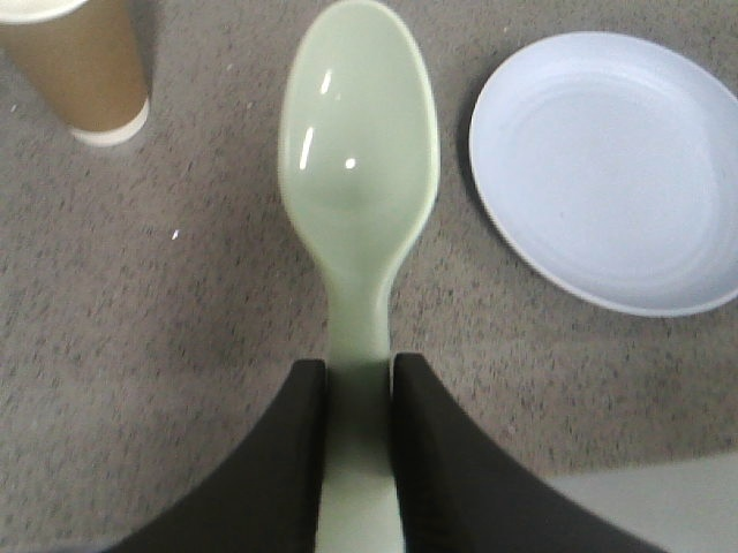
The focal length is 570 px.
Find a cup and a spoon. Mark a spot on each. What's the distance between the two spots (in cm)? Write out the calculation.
Cup: pixel (75, 48), depth ≈ 30.6 cm
Spoon: pixel (360, 129), depth ≈ 17.1 cm
Difference across the image ≈ 16.6 cm
Depth difference = 30.6 − 17.1 = 13.5 cm
Straight-line distance = √(difference across the image² + depth difference²) = √(16.6² + 13.5²) = 21.4 cm
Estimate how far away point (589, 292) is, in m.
0.367
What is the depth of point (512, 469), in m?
0.076
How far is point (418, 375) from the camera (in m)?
0.105
